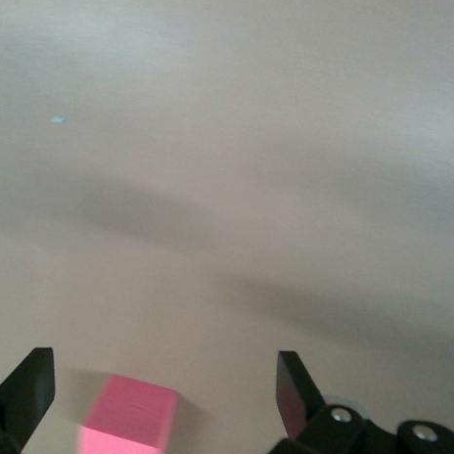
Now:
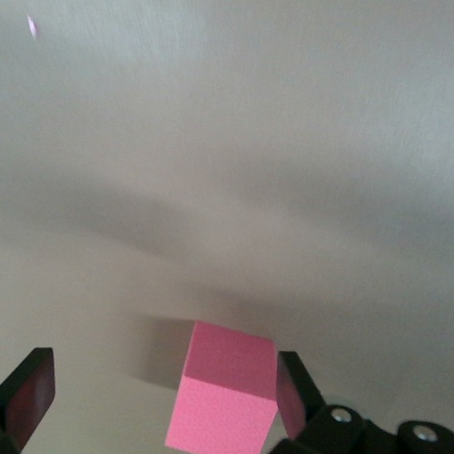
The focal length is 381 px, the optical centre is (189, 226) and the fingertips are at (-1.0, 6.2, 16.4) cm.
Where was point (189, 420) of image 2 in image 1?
out of view
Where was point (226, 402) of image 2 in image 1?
[117, 448]
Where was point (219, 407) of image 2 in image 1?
[114, 452]
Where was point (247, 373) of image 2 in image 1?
[139, 422]
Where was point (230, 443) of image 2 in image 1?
out of view
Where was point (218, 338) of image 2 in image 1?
[126, 389]
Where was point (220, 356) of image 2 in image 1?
[122, 407]
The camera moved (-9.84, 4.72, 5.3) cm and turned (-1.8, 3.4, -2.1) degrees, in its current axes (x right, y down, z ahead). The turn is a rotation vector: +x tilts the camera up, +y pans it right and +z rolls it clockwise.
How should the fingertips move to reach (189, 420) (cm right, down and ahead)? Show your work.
Match in image 1: out of view, so can't triangulate
Estimated depth ≈ 23.7 cm
Right of the camera = (x - centre x) · depth / focal length = (189 - 189) · 23.7 / 381 = 0.0 cm
Down from the camera = (y - centre y) · depth / focal length = (420 - 226) · 23.7 / 381 = 12.1 cm
Offset = (right, down, depth) - fingertips = (0.0, 12.1, 23.7) - (-1.0, 6.2, 16.4) = (1.0, 5.9, 7.3) cm
Between the fingers? no
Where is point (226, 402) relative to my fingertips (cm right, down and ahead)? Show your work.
Match in image 1: (117, 448)
Lens distortion: small
Without the rotation = (117, 448) rotated by (1.8, -3.4, 2.1) degrees = (87, 432)
Disparity in x = 87 - 226 = -139 px
Pixels from centre = 87 - 189 = -102 px
Depth = (focal length · move right - pixels from centre · move ahead) / disparity = (381 · (-9.84) - (-102) · 5.3) / (-139) = (-3749.04 - (-540.6)) / (-139) = -3208.44 / (-139) = 23.1 cm
Right of the camera = (x - centre x) · depth / focal length = (226 - 189) · 23.1 / 381 = 2.2 cm
Down from the camera = (y - centre y) · depth / focal length = (402 - 226) · 23.1 / 381 = 10.7 cm
Offset = (right, down, depth) - fingertips = (2.2, 10.7, 23.1) - (-1.0, 6.2, 16.4) = (3.2, 4.5, 6.7) cm
Between the fingers? no
